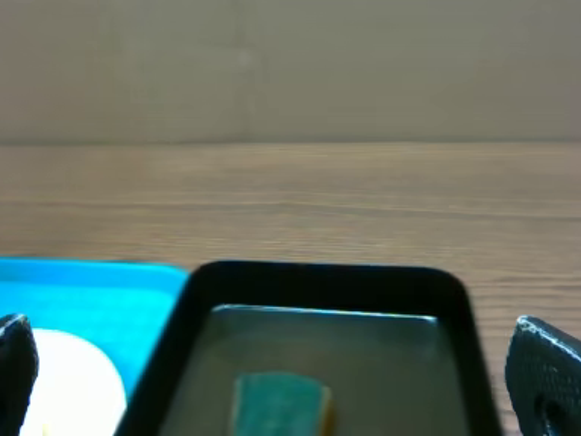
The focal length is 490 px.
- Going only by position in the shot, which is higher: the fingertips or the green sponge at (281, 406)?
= the fingertips
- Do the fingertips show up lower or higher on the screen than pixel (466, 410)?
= higher
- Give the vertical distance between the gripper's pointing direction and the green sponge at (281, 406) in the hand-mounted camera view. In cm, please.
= down: 15.3
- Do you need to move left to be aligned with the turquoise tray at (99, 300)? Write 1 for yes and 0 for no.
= 1
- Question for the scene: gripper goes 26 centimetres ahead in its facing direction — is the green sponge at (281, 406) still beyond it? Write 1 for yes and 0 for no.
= 0
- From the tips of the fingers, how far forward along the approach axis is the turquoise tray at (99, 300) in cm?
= 23.3
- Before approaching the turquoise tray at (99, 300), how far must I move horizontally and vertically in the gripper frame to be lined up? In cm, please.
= left: 13.5, down: 18.9
